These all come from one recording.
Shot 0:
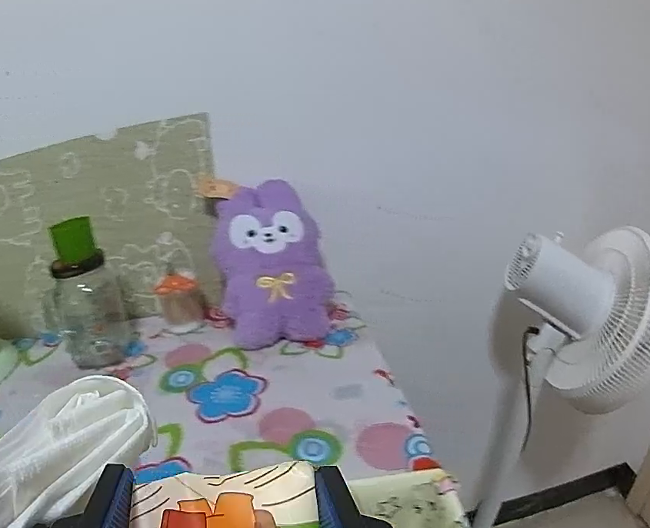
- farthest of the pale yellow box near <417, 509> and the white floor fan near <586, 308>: The white floor fan.
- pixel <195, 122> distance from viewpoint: 60.5 cm.
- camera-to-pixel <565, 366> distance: 63.8 cm.
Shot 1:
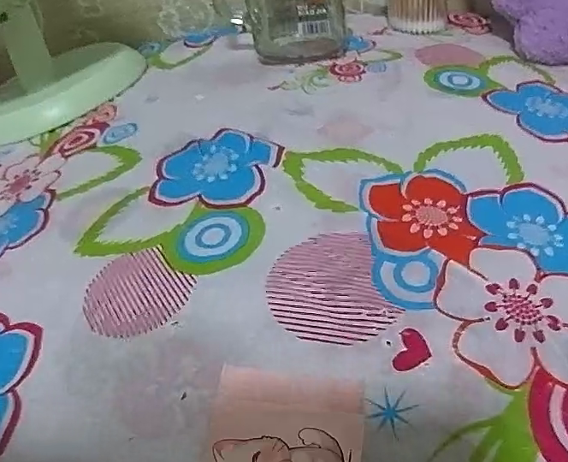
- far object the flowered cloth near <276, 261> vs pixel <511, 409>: The flowered cloth near <276, 261>.
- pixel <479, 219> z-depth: 23.4 cm.
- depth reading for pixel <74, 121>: 40.2 cm.
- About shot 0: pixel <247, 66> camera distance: 59.7 cm.
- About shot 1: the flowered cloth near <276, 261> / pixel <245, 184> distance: 6.8 cm.
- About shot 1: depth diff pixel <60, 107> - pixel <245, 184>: 12.0 cm.
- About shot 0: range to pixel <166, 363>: 53.5 cm.
